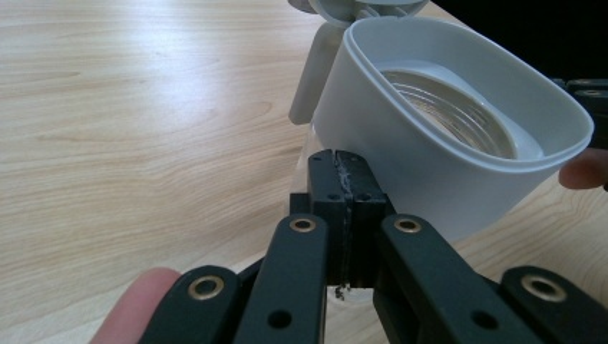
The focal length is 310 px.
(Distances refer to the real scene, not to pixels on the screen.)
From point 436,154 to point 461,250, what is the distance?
134 mm

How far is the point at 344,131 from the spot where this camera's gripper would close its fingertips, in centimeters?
1.9

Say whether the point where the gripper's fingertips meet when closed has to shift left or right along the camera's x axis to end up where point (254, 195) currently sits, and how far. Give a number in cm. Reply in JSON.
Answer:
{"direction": "left", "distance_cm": 3.8}

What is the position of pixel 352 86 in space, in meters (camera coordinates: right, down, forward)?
(0.014, -0.025, 0.091)

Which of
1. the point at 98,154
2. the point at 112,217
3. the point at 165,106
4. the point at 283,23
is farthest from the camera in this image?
the point at 283,23

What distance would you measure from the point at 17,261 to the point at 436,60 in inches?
7.69

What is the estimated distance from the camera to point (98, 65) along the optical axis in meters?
0.216

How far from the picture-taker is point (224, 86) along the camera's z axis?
23.4cm

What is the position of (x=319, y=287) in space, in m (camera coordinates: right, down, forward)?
(0.003, 0.021, 0.056)

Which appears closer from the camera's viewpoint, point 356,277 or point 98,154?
point 356,277

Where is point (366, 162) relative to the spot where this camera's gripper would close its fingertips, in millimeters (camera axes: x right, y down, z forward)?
(10, -5, -14)

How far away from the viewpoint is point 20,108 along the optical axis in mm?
178

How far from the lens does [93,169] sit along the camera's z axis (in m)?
0.163

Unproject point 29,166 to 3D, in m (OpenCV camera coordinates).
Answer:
(-0.139, -0.003, 0.156)

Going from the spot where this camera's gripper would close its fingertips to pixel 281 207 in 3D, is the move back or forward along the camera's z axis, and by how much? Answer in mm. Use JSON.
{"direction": "forward", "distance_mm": 65}

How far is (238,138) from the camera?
0.203m

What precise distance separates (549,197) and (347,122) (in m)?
0.233

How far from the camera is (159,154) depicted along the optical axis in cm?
18.0

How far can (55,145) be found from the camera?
167 millimetres

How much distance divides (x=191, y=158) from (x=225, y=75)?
0.091 meters

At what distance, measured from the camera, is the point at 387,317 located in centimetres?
7.3

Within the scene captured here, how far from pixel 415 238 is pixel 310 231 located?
23 millimetres

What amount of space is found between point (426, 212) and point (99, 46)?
0.256 m

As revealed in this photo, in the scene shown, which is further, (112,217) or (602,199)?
(602,199)

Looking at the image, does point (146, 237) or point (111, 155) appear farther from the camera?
point (111, 155)

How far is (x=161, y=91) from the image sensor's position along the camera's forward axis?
0.214 meters

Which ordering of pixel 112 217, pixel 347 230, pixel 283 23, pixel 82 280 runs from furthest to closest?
1. pixel 283 23
2. pixel 112 217
3. pixel 82 280
4. pixel 347 230
